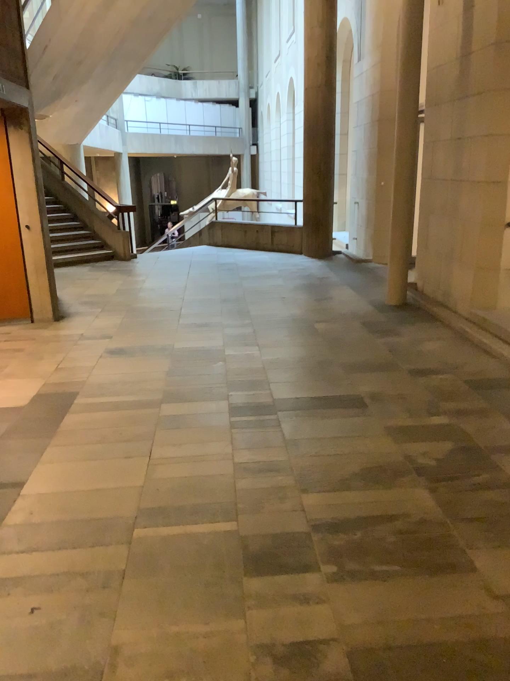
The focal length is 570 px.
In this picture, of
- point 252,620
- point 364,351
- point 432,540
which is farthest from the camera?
point 364,351

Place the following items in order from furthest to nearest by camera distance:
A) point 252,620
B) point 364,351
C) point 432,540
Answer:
point 364,351 → point 432,540 → point 252,620

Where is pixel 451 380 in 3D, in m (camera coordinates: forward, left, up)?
(4.07, -1.42, -0.34)

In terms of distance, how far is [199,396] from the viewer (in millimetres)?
3910

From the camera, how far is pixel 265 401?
380 centimetres

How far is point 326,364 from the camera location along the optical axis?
445 centimetres

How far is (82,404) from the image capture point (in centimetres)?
382

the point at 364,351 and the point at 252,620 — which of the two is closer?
the point at 252,620

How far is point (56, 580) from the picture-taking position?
2.16 m

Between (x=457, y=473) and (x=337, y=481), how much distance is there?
61 centimetres

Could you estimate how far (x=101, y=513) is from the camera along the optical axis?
8.46 feet

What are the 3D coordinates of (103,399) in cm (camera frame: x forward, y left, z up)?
(390, 104, -45)

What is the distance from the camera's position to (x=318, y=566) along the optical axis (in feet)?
7.19

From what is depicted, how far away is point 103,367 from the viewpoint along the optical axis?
14.8 feet

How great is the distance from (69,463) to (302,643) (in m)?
1.70

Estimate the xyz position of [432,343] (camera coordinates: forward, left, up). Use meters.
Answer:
(4.84, -1.53, -0.09)

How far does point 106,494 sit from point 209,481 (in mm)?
504

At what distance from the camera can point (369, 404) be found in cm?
372

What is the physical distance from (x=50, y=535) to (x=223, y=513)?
75 centimetres

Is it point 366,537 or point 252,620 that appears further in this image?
point 366,537

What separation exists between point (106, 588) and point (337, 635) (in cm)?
86

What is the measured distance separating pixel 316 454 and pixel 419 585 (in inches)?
41.9
